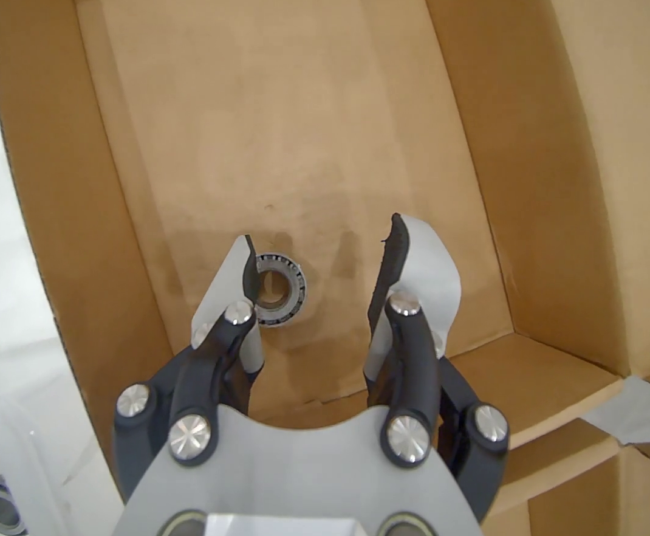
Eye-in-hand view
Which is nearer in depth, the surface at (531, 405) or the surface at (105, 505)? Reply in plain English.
the surface at (531, 405)

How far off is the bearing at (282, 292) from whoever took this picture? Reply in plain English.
15.9 cm or so.

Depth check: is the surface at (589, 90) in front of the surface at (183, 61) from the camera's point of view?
Yep.

